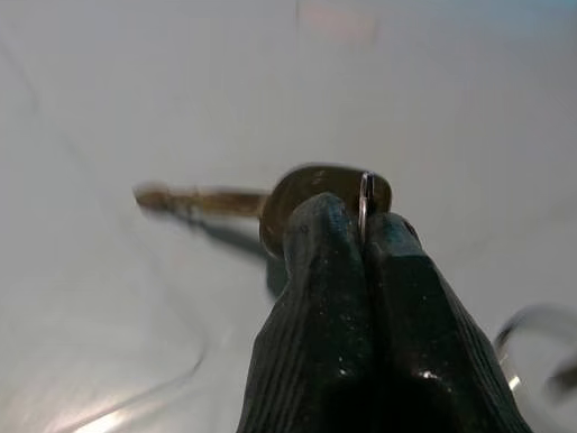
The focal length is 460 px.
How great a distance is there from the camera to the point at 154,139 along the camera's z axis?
156 millimetres

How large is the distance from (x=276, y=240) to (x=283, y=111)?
0.080 meters

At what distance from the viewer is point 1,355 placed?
101mm

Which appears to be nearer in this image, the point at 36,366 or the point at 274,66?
the point at 36,366

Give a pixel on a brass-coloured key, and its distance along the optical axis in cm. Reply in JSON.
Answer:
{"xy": [289, 197], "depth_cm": 13.4}

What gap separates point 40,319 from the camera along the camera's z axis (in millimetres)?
108

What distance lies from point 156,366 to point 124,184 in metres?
0.059

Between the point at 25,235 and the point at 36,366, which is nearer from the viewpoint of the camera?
the point at 36,366

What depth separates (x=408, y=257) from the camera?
7.1 cm

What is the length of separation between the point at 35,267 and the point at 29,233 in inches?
0.45

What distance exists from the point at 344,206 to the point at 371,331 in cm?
4.4

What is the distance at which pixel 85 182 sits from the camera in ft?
0.454

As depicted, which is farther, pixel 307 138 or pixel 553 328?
pixel 307 138

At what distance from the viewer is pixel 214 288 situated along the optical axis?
4.77 inches

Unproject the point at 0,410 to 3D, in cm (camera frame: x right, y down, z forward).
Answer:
(-5.7, 3.9, 9.4)

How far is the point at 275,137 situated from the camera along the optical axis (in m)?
0.170

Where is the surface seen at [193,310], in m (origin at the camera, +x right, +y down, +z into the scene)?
(-0.024, 0.024, 0.116)

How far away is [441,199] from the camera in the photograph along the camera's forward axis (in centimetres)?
16.4
